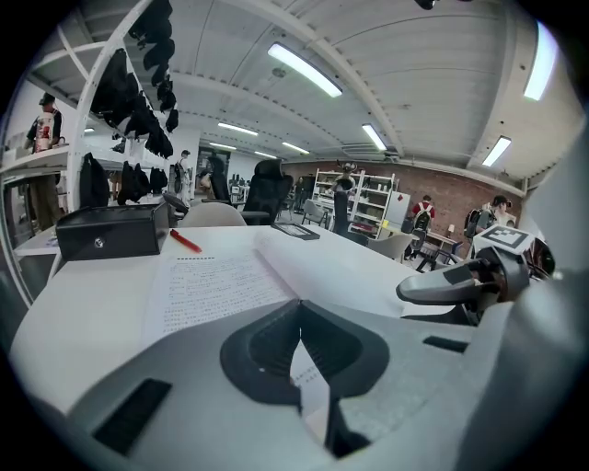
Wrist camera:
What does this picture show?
A fisheye view past a gripper shows a white table with a notebook or papers, a pen and a black box, in a busy workshop-like room with shelves, chairs and people.
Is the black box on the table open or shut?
The black box is shut.
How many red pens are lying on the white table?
One
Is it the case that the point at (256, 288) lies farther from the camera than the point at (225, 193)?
no
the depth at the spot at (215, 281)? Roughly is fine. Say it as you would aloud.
eighteen centimetres
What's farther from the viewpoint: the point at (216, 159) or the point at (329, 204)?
the point at (329, 204)
